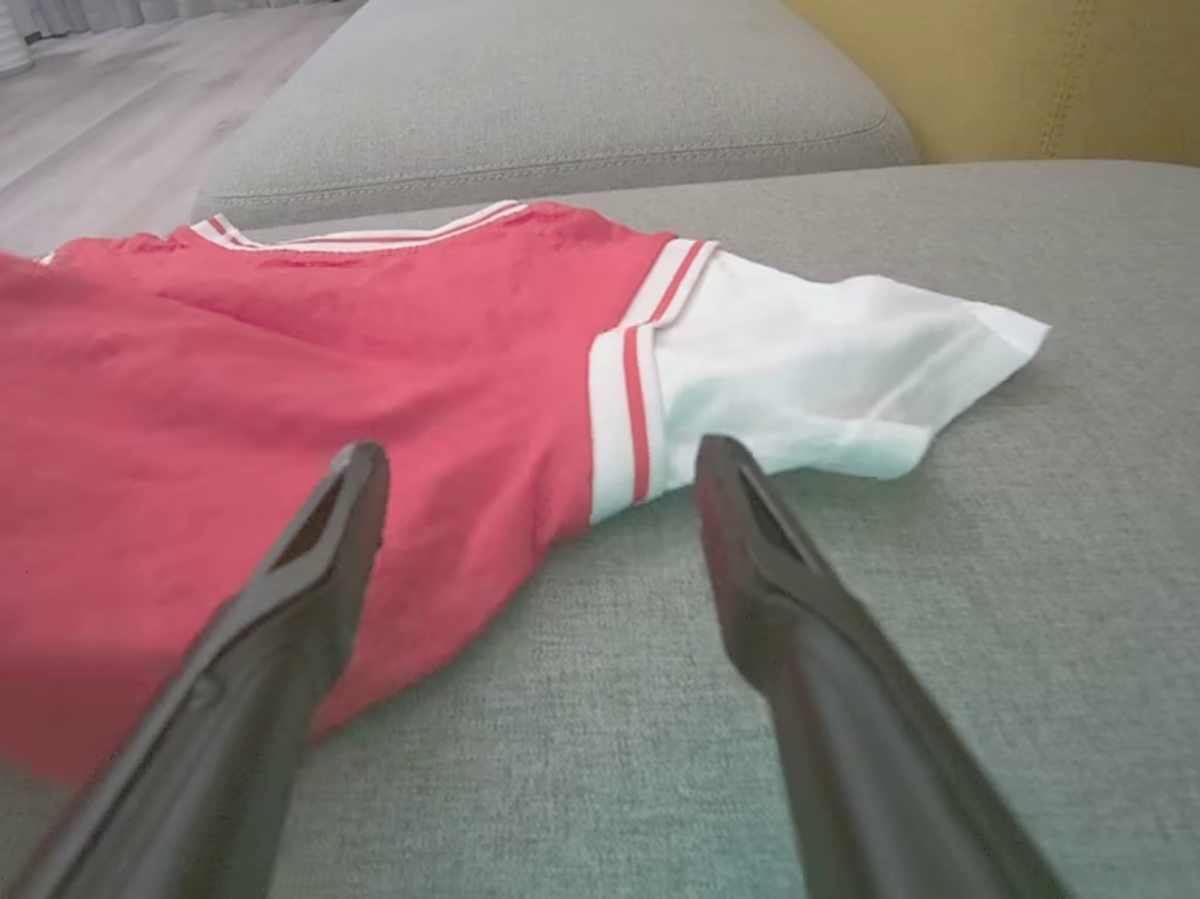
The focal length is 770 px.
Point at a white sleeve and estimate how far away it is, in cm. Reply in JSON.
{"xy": [821, 368], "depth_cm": 20.0}
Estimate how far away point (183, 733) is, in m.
0.066
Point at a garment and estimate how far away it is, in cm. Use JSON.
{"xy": [22, 520], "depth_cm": 16.8}
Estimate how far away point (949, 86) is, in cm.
55.9
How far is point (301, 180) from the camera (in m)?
0.556
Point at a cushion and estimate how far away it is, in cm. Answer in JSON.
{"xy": [567, 58], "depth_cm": 61.8}
